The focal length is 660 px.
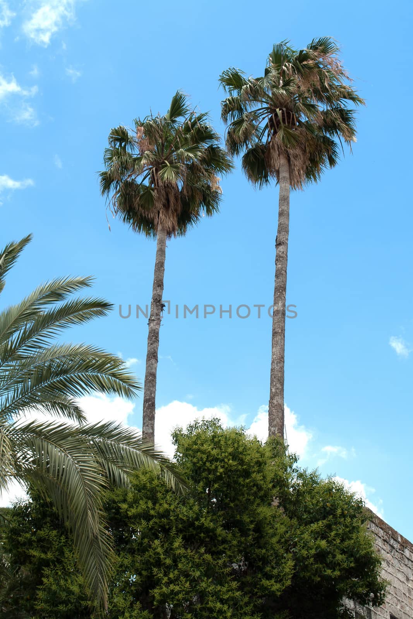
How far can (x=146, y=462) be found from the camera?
36.7 feet

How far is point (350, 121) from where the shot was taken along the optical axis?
67.7 ft

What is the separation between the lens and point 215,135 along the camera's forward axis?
21219 millimetres

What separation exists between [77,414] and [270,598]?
4.85m

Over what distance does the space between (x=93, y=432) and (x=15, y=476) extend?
186 centimetres

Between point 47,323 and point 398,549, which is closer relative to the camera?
point 47,323

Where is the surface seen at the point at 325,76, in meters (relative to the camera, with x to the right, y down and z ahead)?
(3.57, -6.99, 19.83)

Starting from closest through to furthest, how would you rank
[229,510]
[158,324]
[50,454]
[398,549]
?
[50,454] → [229,510] → [398,549] → [158,324]

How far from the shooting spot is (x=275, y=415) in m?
16.1

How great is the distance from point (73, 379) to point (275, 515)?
4.49 metres

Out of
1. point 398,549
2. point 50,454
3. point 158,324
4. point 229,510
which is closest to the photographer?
point 50,454

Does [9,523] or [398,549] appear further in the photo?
[398,549]

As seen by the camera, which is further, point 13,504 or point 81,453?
point 13,504

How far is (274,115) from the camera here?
65.3 ft

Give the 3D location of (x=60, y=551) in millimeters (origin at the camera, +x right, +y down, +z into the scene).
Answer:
(-2534, 4200, 11461)

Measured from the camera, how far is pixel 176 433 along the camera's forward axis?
12992mm

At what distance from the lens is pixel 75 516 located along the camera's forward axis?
31.1 feet

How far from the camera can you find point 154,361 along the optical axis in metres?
18.9

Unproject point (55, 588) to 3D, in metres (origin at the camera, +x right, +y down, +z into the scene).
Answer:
(-2.48, 4.57, 10.85)

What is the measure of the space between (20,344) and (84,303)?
1.38 metres

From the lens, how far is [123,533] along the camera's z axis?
38.6 feet

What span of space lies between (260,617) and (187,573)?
1.61 metres

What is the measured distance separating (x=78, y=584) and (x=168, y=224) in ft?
40.7
